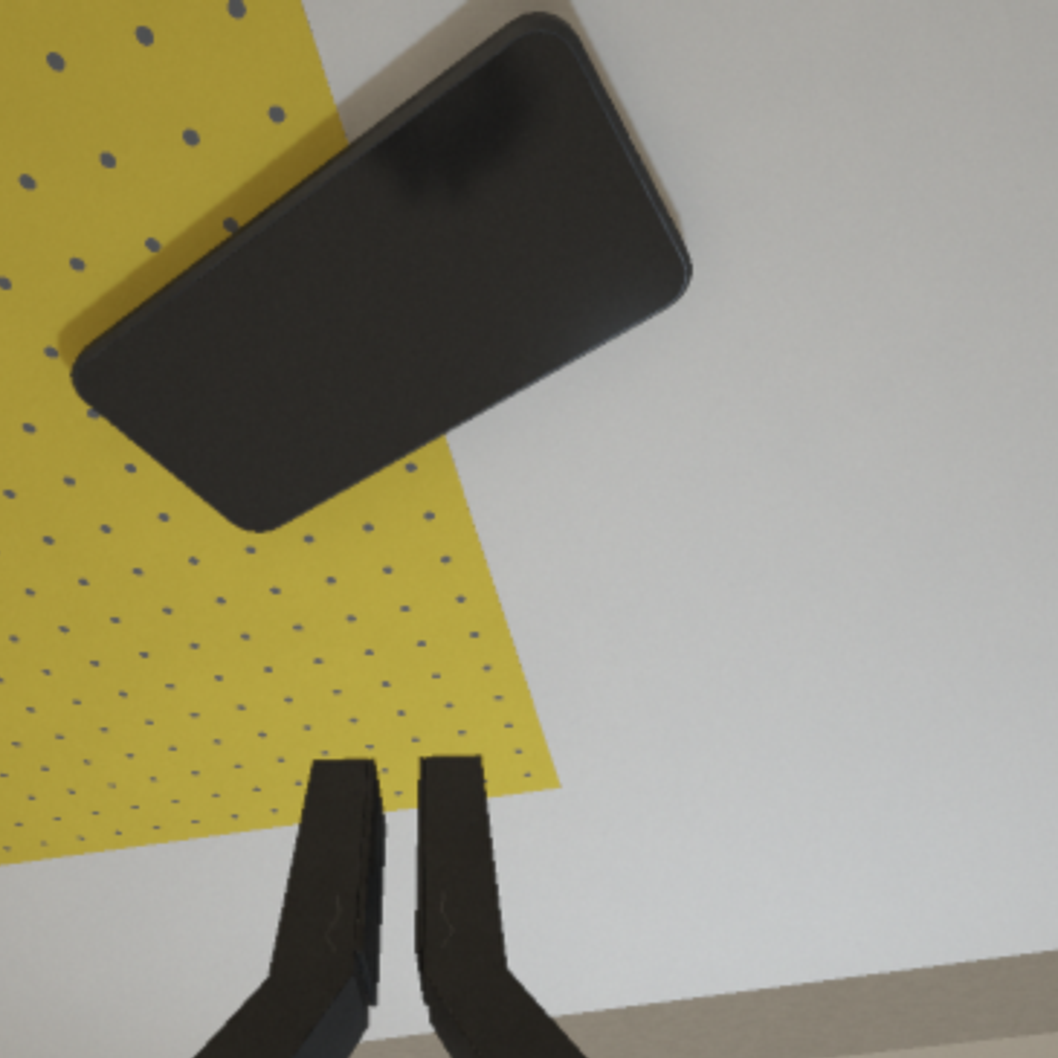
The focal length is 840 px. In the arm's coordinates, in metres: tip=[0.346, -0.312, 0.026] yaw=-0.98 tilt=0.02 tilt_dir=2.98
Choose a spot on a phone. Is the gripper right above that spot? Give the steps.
Phone: pixel (398, 288)
Spot straight below the gripper: (423, 359)
Error right in the image ≈ -0.005 m
Error up in the image ≈ 0.019 m
Image right, in the arm's axes = (cos(yaw), sin(yaw)) = (cos(-0.98), sin(-0.98)) = (0.557, -0.830)
Image up, in the arm's axes = (-sin(yaw), cos(yaw)) = (0.830, 0.557)
Move = error right × image right + error up × image up = -0.005 × (0.557, -0.830) + 0.019 × (0.830, 0.557) = (0.013, 0.015) m
New position = tip + move = (0.346, -0.312) + (0.013, 0.015) = (0.359, -0.297) m
Distance to move = √(0.013² + 0.015²) = 0.01985 m
Lined up (within 0.02 m)? 0.01985 < 0.02, so yes
